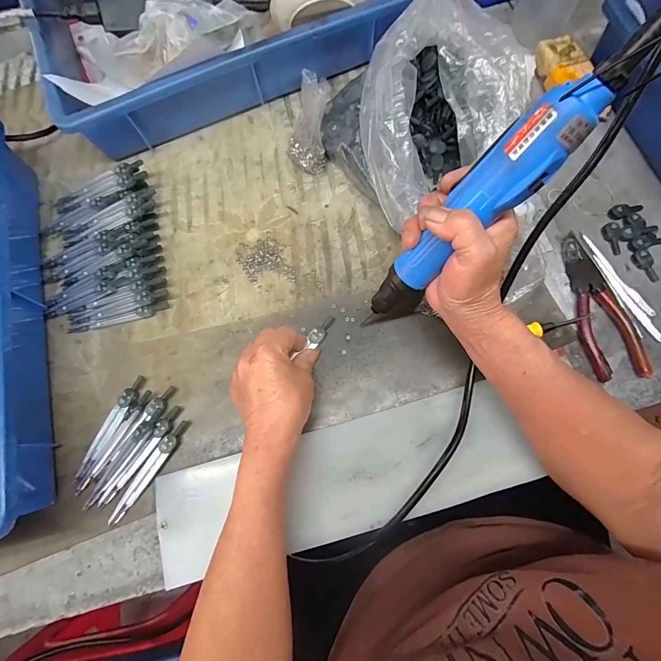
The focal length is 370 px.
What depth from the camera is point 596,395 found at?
0.268 m

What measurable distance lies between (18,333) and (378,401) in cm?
34.5

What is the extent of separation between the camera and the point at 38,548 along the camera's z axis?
0.339m

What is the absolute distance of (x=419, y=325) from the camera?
0.382 m

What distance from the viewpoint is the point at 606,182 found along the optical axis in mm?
409

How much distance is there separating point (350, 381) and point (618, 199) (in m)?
0.355

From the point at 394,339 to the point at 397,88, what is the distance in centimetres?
24.6

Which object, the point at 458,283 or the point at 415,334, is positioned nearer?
the point at 458,283

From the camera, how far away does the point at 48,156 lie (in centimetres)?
46.6

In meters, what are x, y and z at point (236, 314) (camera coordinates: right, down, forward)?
(-0.101, -0.017, 0.397)

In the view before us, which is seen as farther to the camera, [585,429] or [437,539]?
[437,539]

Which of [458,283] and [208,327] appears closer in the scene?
[458,283]

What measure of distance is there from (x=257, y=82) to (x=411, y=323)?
1.079 feet

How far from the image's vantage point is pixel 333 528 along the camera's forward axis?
1.033ft

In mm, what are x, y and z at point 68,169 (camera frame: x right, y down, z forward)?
(-326, -200, 459)

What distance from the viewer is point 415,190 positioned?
0.359 meters

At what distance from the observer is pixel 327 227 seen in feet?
1.371

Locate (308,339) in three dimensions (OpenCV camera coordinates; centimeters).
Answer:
(-2.3, 0.9, 37.2)

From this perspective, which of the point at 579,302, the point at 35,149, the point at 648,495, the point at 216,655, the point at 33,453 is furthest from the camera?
the point at 35,149

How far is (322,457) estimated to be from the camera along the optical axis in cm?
33.4

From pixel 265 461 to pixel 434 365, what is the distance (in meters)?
0.188

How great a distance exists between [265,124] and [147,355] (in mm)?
314

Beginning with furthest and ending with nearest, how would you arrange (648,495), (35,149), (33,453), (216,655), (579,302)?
(35,149)
(579,302)
(33,453)
(648,495)
(216,655)
